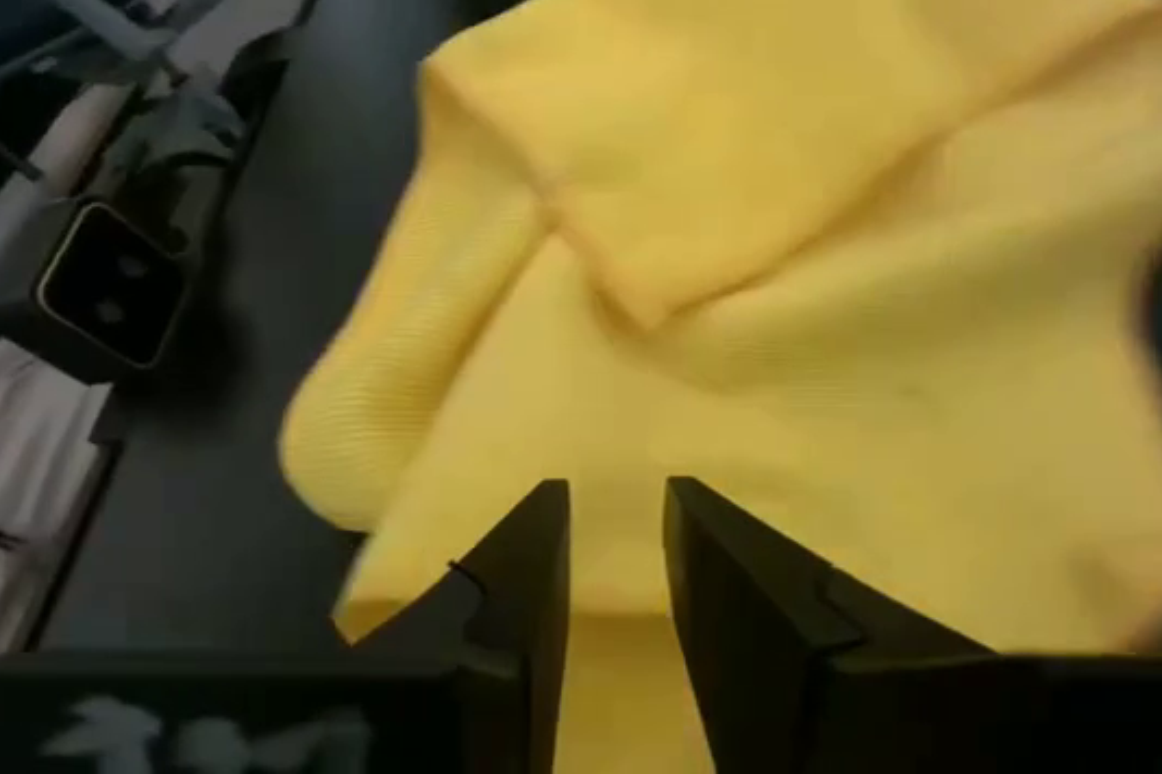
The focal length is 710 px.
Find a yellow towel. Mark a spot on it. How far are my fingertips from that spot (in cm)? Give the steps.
Where the fingertips would meet: at (616, 506), depth ≈ 10.9 cm
Yellow towel: at (793, 211), depth ≈ 16.9 cm
Forward = object depth - fingertip depth = 16.9 - 10.9 = 6.0 cm
Right of the fingertips ≈ 4.8 cm
Down from the fingertips ≈ -6.1 cm
Straight-line distance = √(forward² + right² + down²) = √(6.0² + 4.8² + (-6.1)²) = 9.8 cm
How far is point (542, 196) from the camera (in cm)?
17.5
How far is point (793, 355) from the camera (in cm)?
15.5
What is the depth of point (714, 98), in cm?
17.9
